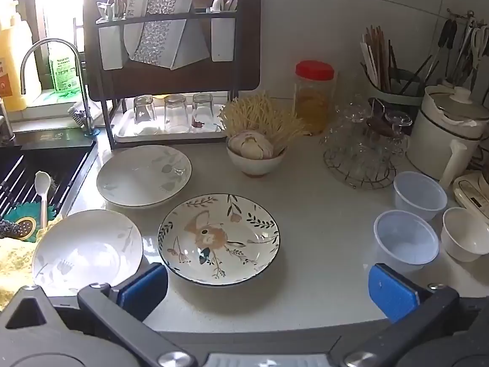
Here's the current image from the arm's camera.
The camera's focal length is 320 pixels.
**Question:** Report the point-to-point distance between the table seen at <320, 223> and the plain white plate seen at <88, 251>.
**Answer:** 39.1 cm.

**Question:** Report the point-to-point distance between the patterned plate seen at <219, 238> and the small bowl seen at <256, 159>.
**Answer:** 15.7 cm.

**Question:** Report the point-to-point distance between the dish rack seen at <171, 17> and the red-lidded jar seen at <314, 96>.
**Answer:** 37.1 cm.

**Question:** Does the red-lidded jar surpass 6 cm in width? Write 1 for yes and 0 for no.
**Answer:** 1

